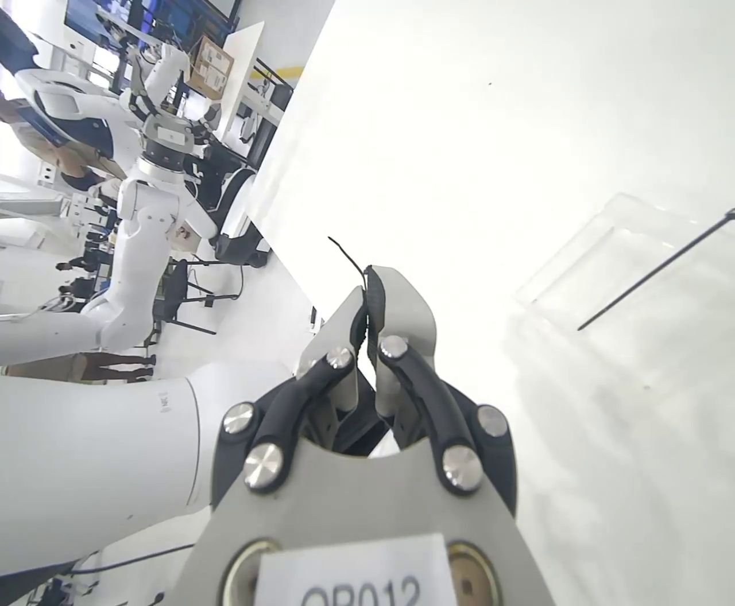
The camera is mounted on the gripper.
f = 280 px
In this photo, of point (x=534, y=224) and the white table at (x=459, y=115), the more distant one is the white table at (x=459, y=115).
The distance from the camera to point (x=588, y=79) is 222 mm.
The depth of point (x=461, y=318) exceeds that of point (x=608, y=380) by 77 mm.
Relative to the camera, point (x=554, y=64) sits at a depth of 242 mm.
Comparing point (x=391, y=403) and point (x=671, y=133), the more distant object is point (x=671, y=133).
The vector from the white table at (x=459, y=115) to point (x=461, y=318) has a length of 238 mm.
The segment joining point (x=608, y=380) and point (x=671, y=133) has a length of 182 mm.
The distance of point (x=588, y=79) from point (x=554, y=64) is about 40 mm.
